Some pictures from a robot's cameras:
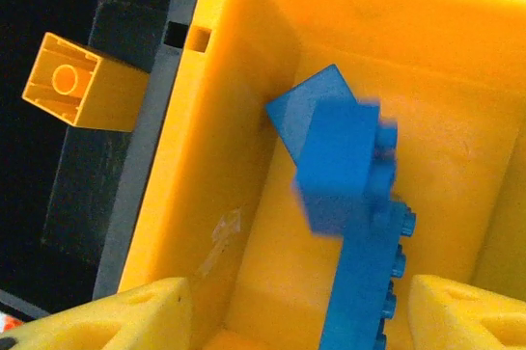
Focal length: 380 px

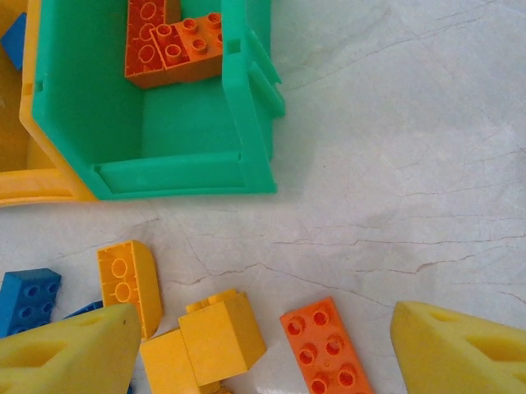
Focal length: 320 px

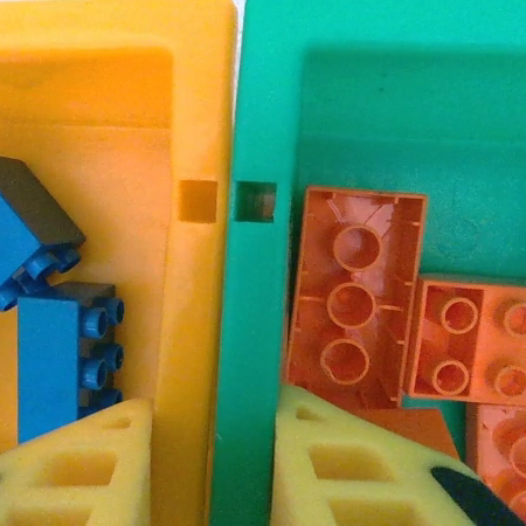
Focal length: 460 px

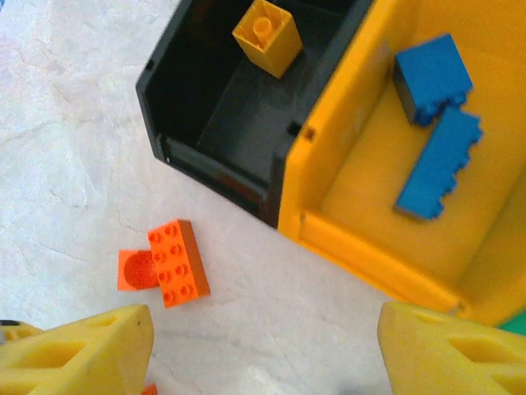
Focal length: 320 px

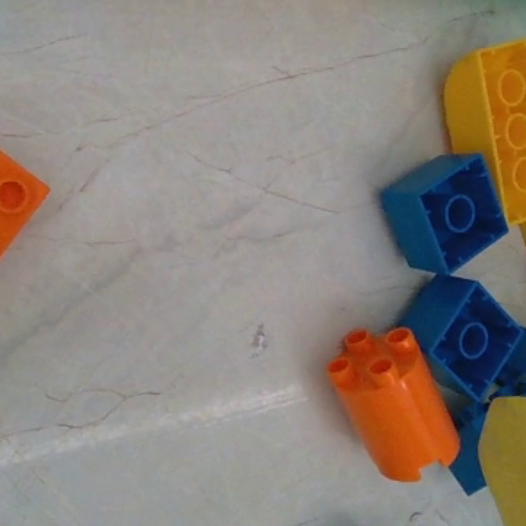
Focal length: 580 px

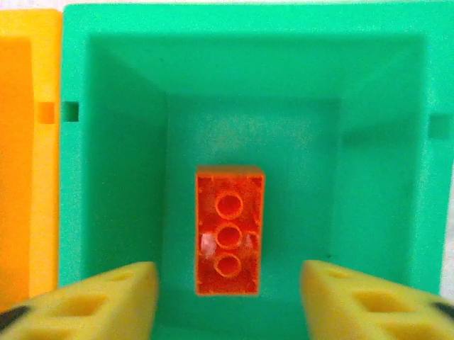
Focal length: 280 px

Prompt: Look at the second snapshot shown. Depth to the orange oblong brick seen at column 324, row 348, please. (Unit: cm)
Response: approx. 17.2 centimetres

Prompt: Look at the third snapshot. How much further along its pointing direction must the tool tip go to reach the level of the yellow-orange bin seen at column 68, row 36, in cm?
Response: approx. 2.1 centimetres

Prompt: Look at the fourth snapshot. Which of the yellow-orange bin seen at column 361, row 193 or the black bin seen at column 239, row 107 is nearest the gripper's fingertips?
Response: the yellow-orange bin

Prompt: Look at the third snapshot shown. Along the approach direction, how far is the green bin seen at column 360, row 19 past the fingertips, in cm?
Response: approx. 1.1 centimetres

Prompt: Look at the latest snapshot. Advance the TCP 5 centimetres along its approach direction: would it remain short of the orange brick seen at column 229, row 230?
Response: no

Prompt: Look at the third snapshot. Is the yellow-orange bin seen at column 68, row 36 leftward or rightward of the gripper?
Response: left

